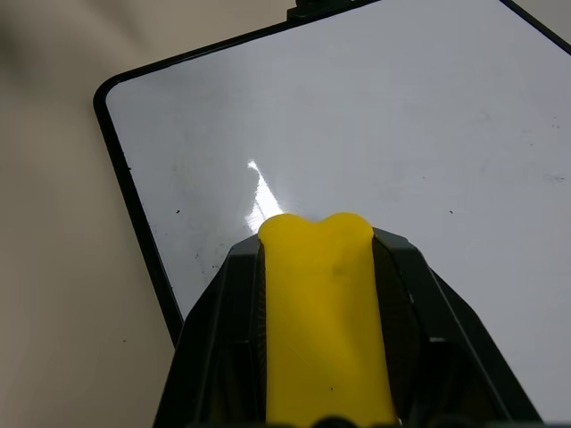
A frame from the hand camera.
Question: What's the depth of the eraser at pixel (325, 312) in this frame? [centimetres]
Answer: 8.3 cm.

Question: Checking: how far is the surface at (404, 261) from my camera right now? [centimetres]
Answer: 7.7 cm.

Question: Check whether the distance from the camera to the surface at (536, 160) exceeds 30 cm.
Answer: No.

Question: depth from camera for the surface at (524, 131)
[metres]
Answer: 0.130 m.

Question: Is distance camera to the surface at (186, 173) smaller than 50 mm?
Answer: No.

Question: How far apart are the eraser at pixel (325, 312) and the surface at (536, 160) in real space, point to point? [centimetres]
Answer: 10.1 cm.

